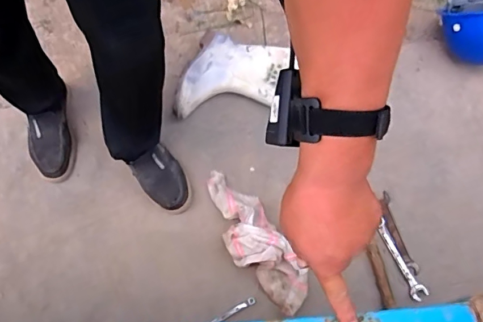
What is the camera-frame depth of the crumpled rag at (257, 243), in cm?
95.8
